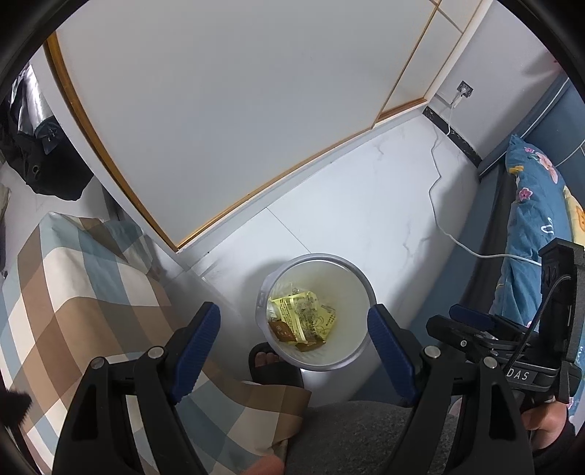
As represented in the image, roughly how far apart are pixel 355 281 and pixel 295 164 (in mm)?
351

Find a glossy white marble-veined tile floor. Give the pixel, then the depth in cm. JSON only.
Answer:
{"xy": [366, 205], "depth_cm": 71.0}

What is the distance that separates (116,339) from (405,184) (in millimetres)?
943

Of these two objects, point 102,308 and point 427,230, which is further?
point 427,230

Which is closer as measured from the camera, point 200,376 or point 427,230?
point 200,376

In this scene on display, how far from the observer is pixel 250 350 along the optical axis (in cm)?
50.7

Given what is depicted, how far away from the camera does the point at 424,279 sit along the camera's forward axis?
64.5cm

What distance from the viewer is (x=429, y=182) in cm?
81.7

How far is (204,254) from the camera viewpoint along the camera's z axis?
0.563 meters

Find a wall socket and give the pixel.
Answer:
(465,89)

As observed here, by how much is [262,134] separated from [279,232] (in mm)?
304

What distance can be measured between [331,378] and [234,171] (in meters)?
0.542

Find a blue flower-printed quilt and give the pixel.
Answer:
(530, 205)

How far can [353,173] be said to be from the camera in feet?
2.467

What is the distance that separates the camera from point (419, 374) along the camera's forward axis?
0.208ft

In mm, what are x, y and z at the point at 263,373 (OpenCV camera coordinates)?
(-63, 282, 452)

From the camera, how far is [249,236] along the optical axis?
609 millimetres

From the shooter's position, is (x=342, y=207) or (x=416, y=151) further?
(x=416, y=151)

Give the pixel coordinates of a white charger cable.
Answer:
(433, 205)

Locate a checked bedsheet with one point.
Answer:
[73,292]

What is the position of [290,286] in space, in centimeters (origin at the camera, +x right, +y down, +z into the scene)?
(-0.4, 8.2, 48.7)

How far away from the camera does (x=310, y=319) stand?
1.582ft
